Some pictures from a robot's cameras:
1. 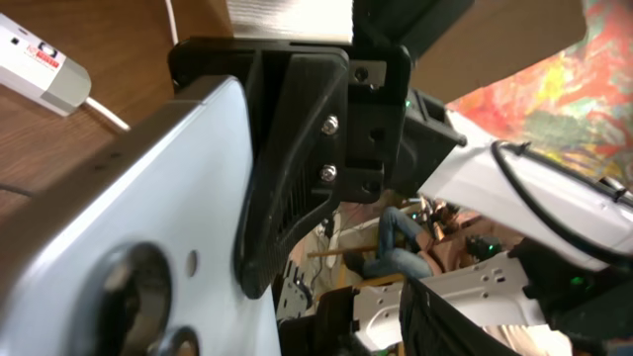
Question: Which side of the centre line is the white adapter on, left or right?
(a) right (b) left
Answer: b

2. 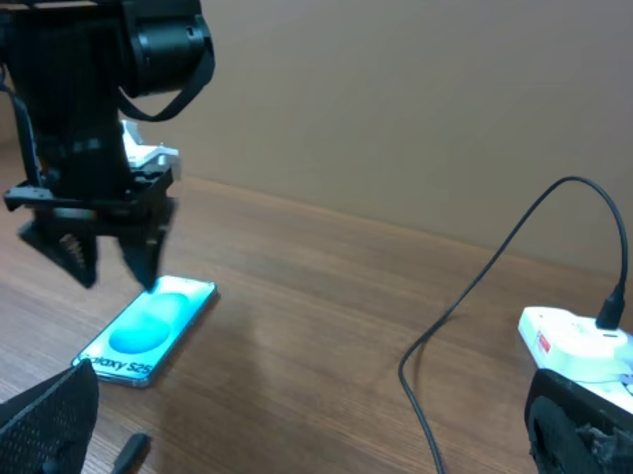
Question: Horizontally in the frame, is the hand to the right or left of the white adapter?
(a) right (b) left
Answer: b

